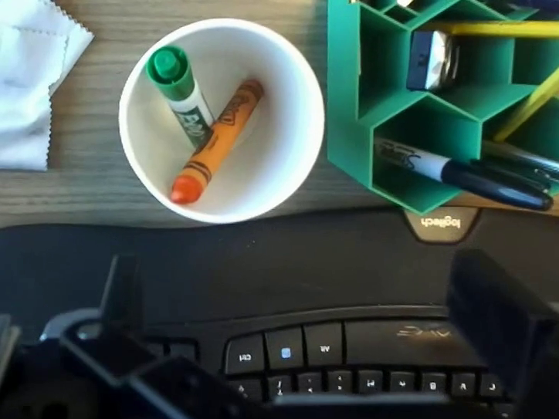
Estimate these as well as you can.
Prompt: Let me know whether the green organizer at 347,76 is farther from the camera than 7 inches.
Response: Yes

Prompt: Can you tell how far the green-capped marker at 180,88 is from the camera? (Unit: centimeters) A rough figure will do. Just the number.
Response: 24

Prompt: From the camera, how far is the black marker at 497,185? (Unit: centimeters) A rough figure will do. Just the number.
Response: 27

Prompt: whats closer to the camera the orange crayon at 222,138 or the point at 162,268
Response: orange crayon at 222,138

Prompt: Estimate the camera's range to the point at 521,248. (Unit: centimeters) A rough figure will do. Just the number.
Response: 38

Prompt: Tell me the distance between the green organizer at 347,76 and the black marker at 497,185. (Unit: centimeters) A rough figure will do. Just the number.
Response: 10

